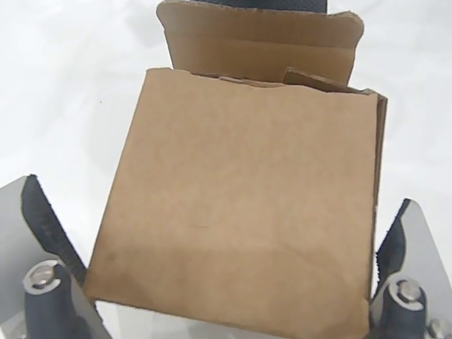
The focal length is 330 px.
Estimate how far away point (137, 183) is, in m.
0.103
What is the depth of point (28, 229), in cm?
9.1
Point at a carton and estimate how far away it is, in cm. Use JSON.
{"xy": [253, 162], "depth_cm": 10.5}
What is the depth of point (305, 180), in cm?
10.0
